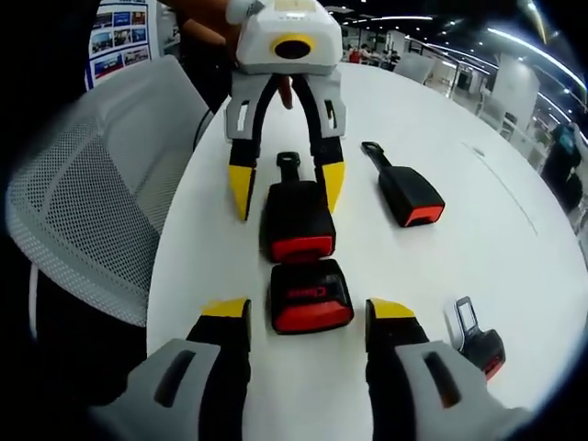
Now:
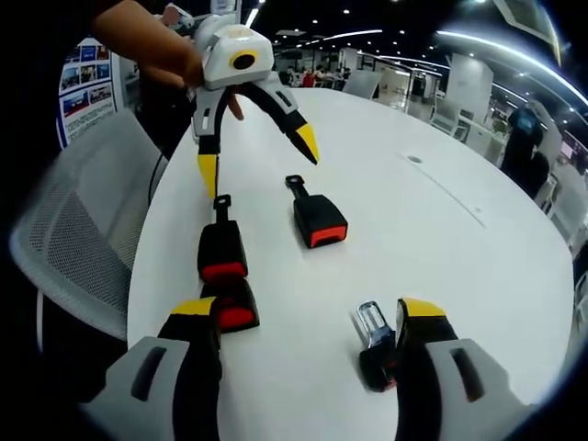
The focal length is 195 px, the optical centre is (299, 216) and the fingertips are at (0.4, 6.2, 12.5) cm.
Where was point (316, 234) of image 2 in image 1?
[414, 212]
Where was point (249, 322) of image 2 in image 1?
[342, 319]
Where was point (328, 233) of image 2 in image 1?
[425, 213]
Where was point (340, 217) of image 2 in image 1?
[437, 196]
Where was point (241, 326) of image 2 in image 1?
[332, 325]
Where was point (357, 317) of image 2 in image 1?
[453, 313]
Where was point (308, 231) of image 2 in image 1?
[406, 207]
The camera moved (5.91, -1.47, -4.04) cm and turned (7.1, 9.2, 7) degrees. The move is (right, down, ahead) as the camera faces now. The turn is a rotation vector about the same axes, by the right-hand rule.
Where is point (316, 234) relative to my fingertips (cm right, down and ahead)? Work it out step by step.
Same point in image 1: (414, 212)
Lens distortion: too large to triangulate
Estimated depth ≈ 20.7 cm
Right of the camera = (x - centre x) × depth / focal length = (316 - 299) × 20.7 / 195 = 1.8 cm
Down from the camera = (y - centre y) × depth / focal length = (234 - 216) × 20.7 / 195 = 1.9 cm
From the fingertips = (right, down, depth) - fingertips = (1.8, 1.9, 20.7) - (0.4, 6.2, 12.5) = (1.4, -4.3, 8.2) cm
Would closing now pinch that exact spot? no
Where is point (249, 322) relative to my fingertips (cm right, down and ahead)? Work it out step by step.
Same point in image 1: (342, 319)
Lens distortion: too large to triangulate
Estimated depth ≈ 14.3 cm
Right of the camera ≈ -4.3 cm
Down from the camera ≈ 9.1 cm
From the fingertips = (right, down, depth) - fingertips = (-4.3, 9.1, 14.3) - (0.4, 6.2, 12.5) = (-4.7, 2.9, 1.8) cm
Would closing now pinch that exact spot? no
